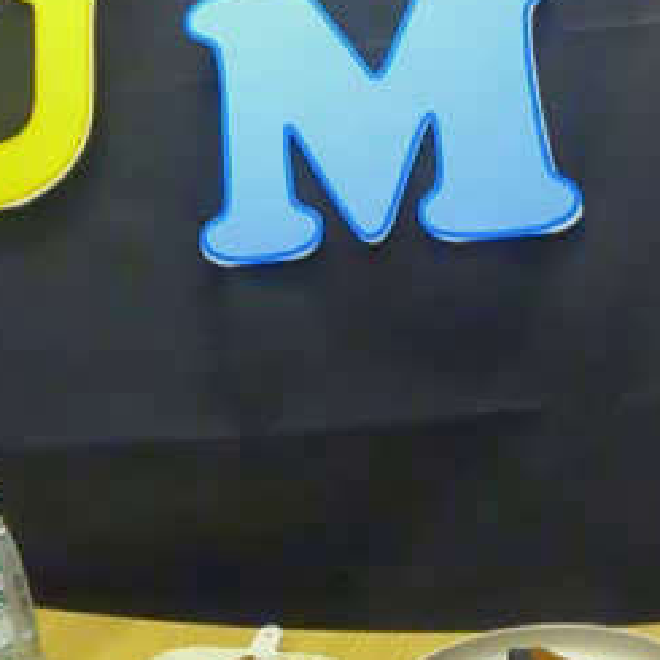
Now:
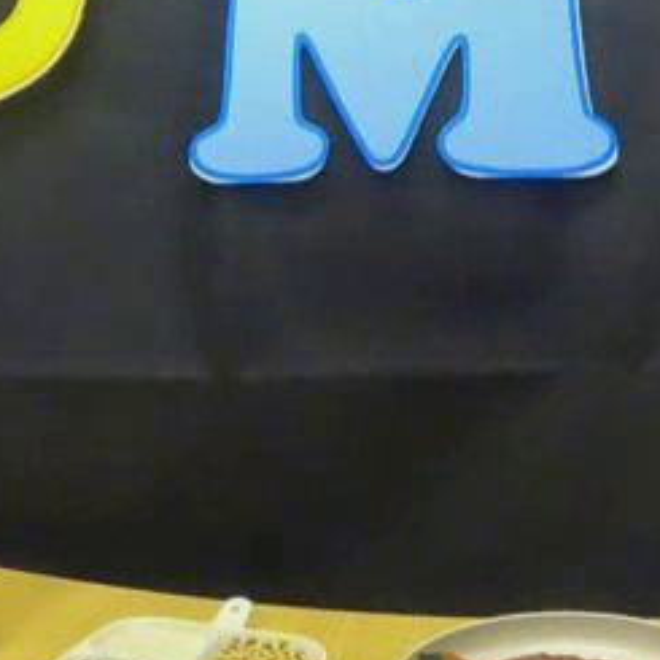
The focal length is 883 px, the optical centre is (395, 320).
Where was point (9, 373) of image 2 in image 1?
[61, 442]
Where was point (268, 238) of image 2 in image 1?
[276, 309]
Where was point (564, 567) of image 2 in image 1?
[564, 584]
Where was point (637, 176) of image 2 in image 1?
[602, 225]
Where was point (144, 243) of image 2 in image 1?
[167, 321]
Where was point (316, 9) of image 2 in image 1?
[299, 99]
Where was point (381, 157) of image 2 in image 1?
[369, 231]
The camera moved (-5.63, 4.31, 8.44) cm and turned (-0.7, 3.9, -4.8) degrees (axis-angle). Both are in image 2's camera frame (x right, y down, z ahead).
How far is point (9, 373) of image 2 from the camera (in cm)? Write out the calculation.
Same point in image 1: (61, 442)
Lens distortion: too large to triangulate
Estimated depth ~ 71.3 cm
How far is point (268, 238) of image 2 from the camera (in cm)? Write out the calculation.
Same point in image 1: (276, 309)
Lens distortion: too large to triangulate
Estimated depth ~ 69.7 cm
